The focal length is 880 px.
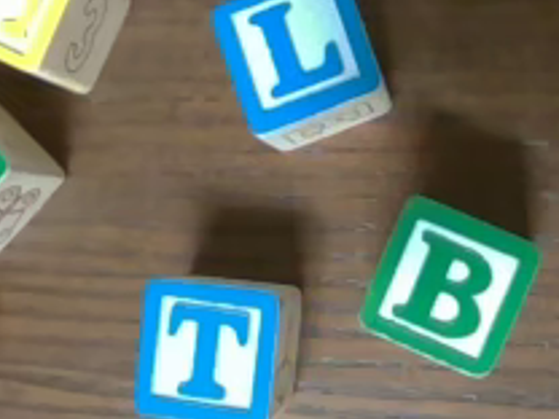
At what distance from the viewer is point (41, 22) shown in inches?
7.90

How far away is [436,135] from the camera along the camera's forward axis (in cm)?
21.1

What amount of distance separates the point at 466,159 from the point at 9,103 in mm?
119

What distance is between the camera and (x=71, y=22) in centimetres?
20.5

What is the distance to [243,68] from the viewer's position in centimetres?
19.0

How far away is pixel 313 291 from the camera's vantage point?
215mm

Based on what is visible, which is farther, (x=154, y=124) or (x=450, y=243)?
(x=154, y=124)

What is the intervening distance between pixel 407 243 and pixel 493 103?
49 mm

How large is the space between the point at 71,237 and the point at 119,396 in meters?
0.043

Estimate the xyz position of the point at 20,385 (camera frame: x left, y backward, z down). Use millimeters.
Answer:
(67, -229, 46)

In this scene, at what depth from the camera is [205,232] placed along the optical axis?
22.1 cm

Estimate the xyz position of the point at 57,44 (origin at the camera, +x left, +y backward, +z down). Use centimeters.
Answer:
(5.0, -20.4, -3.7)

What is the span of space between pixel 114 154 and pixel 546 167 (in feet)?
0.354

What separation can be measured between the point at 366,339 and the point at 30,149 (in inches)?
3.78

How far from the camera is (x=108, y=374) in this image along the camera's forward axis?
224 millimetres

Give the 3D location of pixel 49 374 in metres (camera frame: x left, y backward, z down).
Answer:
(0.059, -0.227, 0.043)

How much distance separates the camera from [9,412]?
229 millimetres

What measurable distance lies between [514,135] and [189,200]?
82 millimetres

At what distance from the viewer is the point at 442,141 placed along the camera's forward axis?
21.0 centimetres

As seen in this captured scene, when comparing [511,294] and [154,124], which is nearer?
[511,294]
